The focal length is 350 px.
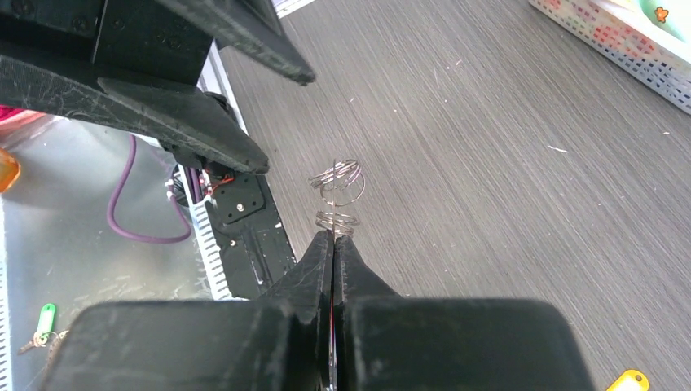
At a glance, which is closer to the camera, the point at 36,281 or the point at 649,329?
the point at 649,329

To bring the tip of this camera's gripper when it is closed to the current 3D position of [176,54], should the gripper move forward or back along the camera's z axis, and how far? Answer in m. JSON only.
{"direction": "forward", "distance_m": 0.022}

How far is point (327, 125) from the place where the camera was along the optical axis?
21.01 inches

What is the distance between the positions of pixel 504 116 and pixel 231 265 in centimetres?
43.1

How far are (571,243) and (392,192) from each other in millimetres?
224

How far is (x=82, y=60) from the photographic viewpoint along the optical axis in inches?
5.84

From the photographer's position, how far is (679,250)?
39.2cm

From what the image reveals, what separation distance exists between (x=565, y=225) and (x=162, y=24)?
1.496 ft

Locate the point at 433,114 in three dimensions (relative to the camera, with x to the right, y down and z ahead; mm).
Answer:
(132, -122, 502)

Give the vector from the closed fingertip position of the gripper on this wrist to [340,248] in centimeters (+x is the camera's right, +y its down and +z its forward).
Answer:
(0.3, -0.1, -2.6)

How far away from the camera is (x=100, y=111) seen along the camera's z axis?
0.138 metres

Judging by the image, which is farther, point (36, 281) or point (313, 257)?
point (36, 281)

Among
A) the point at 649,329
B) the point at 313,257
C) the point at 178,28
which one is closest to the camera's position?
the point at 313,257

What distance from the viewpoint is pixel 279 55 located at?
12.9cm

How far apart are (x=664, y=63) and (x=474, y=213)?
0.872ft

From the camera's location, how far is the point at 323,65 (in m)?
0.567

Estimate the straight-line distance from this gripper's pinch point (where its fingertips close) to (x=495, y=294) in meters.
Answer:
0.340

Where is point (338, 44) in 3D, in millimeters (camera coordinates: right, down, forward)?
(-4, -254, 574)

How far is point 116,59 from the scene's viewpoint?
157mm

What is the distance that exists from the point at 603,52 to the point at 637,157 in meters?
0.149

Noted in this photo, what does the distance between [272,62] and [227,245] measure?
416 mm

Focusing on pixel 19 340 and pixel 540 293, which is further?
pixel 19 340

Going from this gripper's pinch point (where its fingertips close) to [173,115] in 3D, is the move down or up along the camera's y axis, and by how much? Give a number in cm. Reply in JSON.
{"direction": "up", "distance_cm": 5.3}

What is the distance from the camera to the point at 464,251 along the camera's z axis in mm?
440

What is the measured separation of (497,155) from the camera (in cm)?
46.7

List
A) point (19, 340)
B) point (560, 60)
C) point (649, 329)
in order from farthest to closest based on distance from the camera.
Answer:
point (19, 340)
point (560, 60)
point (649, 329)

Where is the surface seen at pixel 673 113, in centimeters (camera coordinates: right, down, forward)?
(41.5, -10.8, 43.6)
